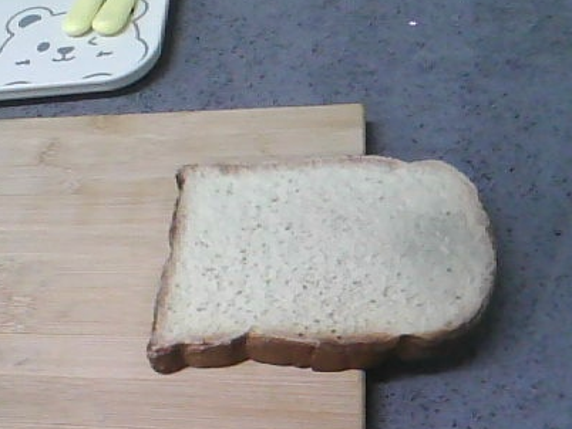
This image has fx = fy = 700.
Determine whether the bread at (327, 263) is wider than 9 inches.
no

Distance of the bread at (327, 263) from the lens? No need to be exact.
The depth is 29 centimetres.

